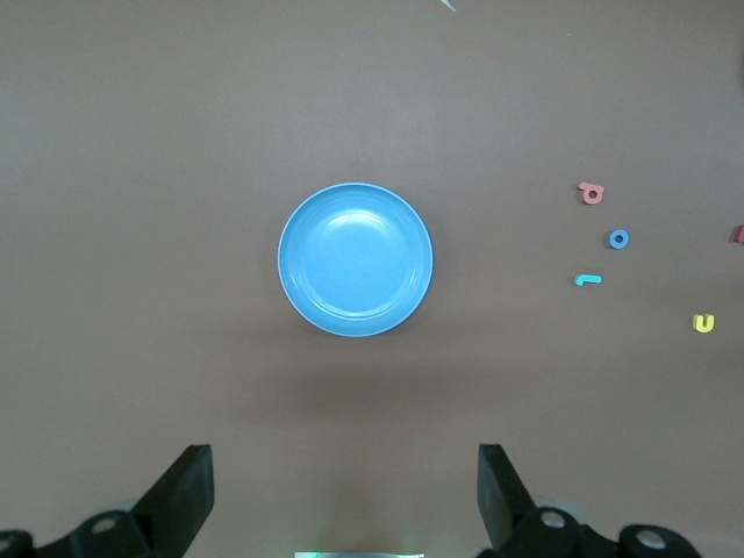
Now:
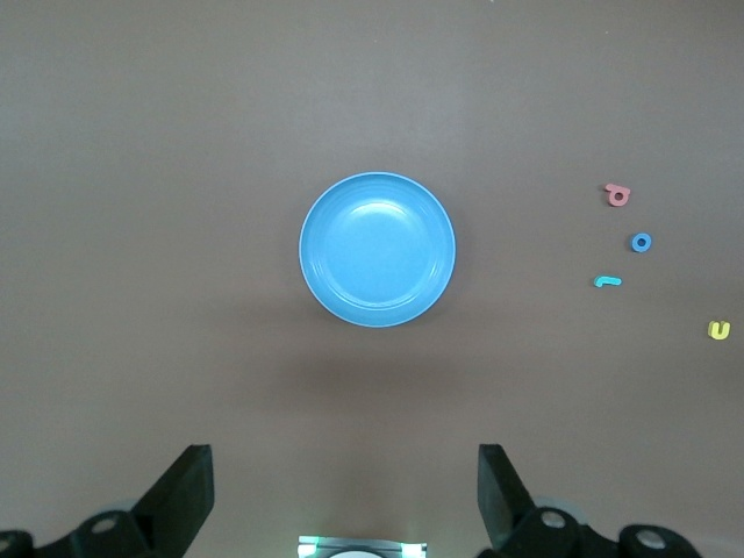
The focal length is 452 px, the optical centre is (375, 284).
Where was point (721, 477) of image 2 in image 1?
[717, 472]
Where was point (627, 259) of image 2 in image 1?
[606, 257]
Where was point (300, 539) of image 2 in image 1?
[296, 556]
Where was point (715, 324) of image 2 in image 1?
[699, 317]
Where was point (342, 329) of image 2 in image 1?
[325, 340]
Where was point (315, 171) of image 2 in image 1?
[290, 185]
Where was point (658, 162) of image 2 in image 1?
[630, 158]
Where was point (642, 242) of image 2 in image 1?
[619, 238]
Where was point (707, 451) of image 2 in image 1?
[701, 446]
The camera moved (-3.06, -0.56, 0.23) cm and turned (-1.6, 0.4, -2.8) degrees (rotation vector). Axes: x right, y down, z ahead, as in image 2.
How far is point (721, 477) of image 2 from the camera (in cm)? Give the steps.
In image 1: (717, 472)
Lens distortion: small
Without the rotation = (717, 472) rotated by (1.6, -0.4, 2.8) degrees = (699, 472)
Parallax in x = 699 - 721 = -22 px
Pixels from centre = 699 - 375 = 324 px
Depth = (focal length * move right - pixels from centre * move ahead) / parallax = (452 * (-3.06) - 324 * 0.23) / (-22) = (-1383.12 - 74.52) / (-22) = -1457.64 / (-22) = 66.3 cm
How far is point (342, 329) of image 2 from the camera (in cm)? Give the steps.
In image 1: (325, 340)
Lens distortion: small
Without the rotation = (325, 340) rotated by (1.6, -0.4, 2.8) degrees = (320, 325)
Parallax in x = 320 - 342 = -22 px
Pixels from centre = 320 - 375 = -55 px
Depth = (focal length * move right - pixels from centre * move ahead) / parallax = (452 * (-3.06) - (-55) * 0.23) / (-22) = (-1383.12 - (-12.65)) / (-22) = -1370.47 / (-22) = 62.3 cm
